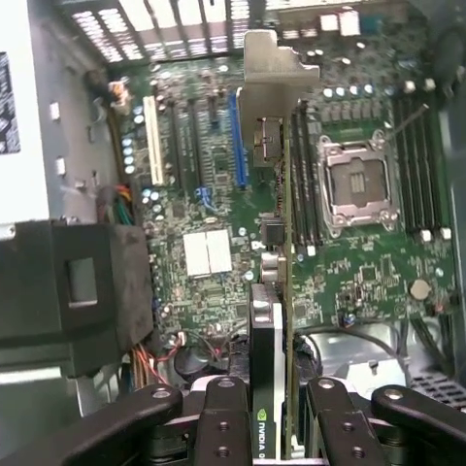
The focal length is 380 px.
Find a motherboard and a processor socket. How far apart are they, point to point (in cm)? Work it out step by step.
Motherboard: at (373, 252), depth ≈ 38.8 cm
Processor socket: at (353, 170), depth ≈ 38.4 cm
Offset across the image ≈ 8.6 cm
Depth offset = 38.8 - 38.4 = 0.4 cm
Distance = sqrt(offset across the image^2 + depth offset^2) = sqrt(8.6^2 + 0.4^2) = 8.6 cm
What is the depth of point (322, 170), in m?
0.384
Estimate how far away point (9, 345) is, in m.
0.241
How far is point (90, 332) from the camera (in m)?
0.254
